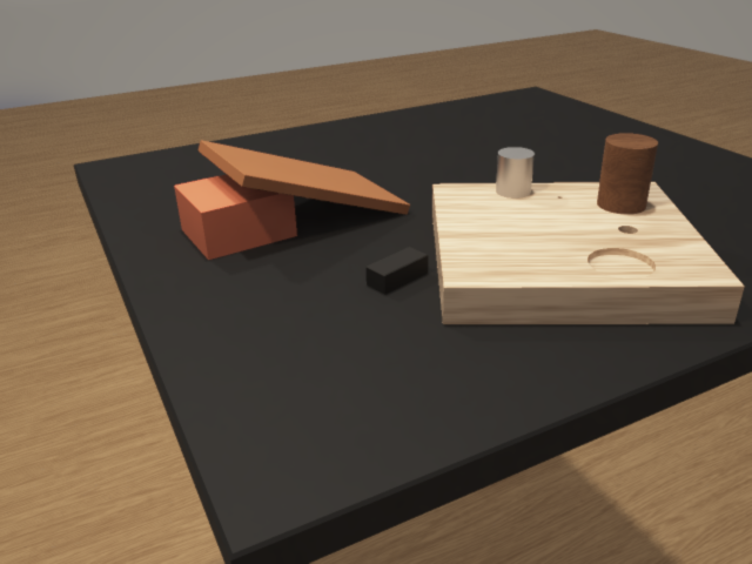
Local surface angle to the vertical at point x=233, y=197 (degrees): 89
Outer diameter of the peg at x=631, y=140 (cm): 4.3
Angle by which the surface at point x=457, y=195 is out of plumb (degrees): 90
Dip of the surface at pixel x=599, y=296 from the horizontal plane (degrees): 90
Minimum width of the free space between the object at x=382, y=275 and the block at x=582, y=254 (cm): 0.8
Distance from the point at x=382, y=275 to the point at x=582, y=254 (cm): 15.8
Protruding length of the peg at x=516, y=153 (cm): 3.8
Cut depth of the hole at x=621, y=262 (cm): 0.6
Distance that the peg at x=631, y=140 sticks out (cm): 6.0
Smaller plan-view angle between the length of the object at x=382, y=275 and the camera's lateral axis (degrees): 43
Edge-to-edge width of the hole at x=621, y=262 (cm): 5.0
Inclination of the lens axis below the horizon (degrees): 30
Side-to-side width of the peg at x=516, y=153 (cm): 3.3
